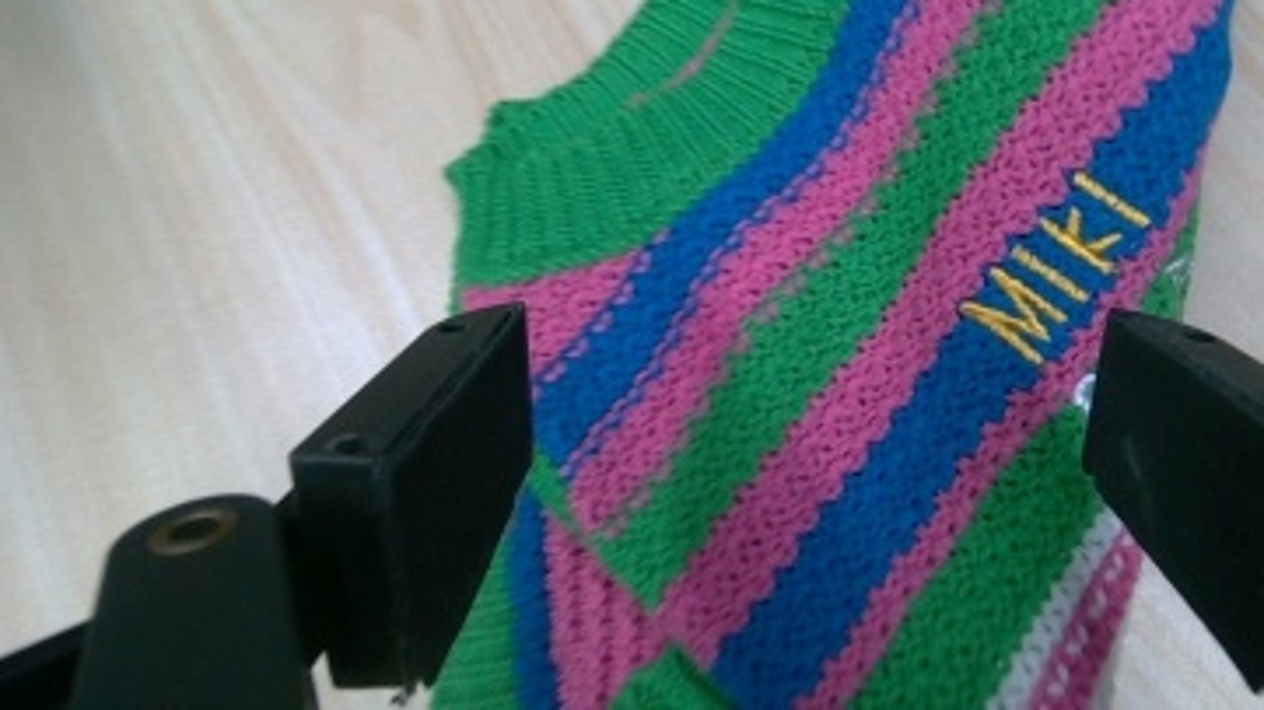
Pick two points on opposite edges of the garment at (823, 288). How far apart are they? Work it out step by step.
Physical span ≈ 12.3 cm
Edges: (460, 276), (1181, 300)
Span in the image = sqrt((1181 - 460)^2 + (300 - 276)^2) = 721 px
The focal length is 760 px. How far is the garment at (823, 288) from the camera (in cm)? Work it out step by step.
Depth = focal length * physical span / span in the image = 760 * 12.3 / 721 = 13.0 cm
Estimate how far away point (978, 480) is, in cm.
12.4
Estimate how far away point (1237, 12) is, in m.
0.157
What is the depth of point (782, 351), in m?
0.133
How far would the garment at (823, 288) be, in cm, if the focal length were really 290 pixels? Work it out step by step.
Depth = focal length * physical span / span in the image = 290 * 12.3 / 721 = 4.9 cm
